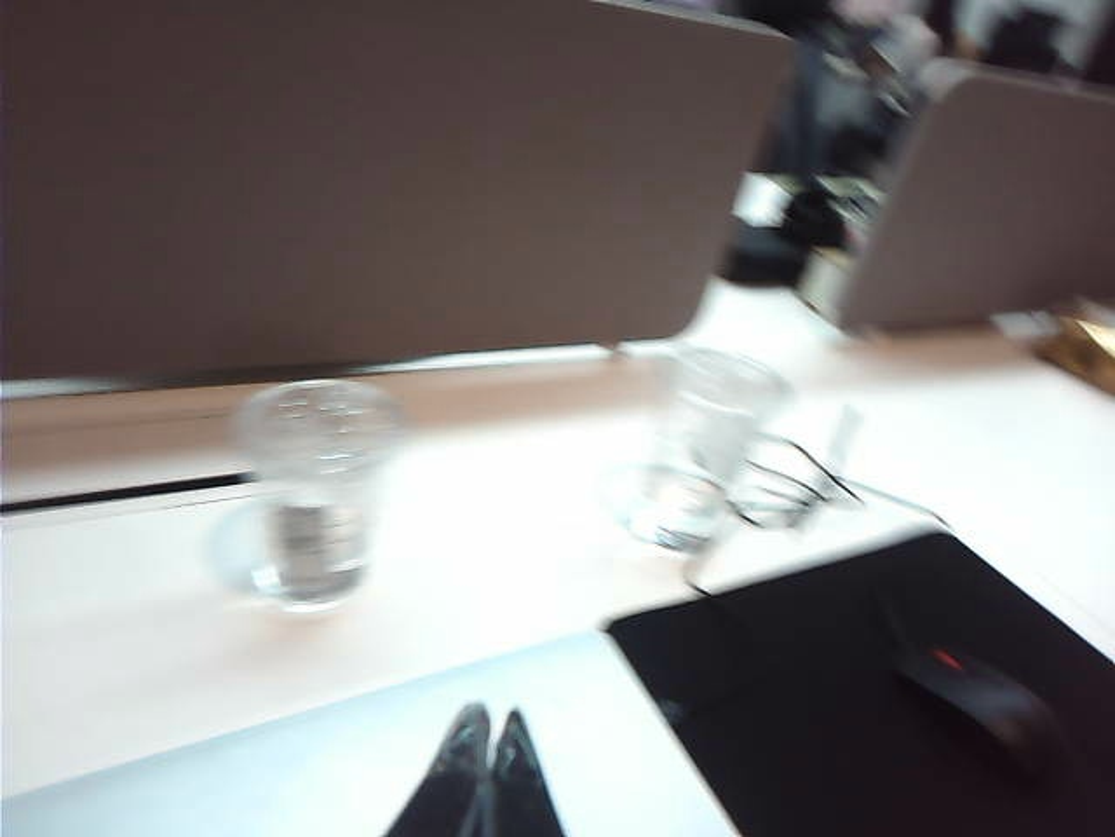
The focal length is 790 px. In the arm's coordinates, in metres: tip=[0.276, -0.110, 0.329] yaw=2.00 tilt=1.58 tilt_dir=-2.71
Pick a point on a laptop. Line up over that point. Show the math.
Laptop: at (347, 750)
Where the gripper would land: below the picture
Gap right in the picture ≈ -0.068 m
Gap up in the picture ≈ 0.212 m
Picture right, in the arm's axes = (cos(yaw), sin(yaw)) = (cos(2.00), sin(2.00)) = (-0.416, 0.909)
Picture up, in the arm's axes = (-sin(yaw), cos(yaw)) = (-0.909, -0.416)
Move = gap right * picture right + gap up * picture up = -0.068 * (-0.416, 0.909) + 0.212 * (-0.909, -0.416) = (-0.164, -0.150) m
New position = tip + move = (0.276, -0.110) + (-0.164, -0.150) = (0.112, -0.260) m
Length of the move = sqrt((-0.164)^2 + (-0.150)^2) = 0.222 m
Already lined up (within 0.02 m)? 0.222 >= 0.02, so no
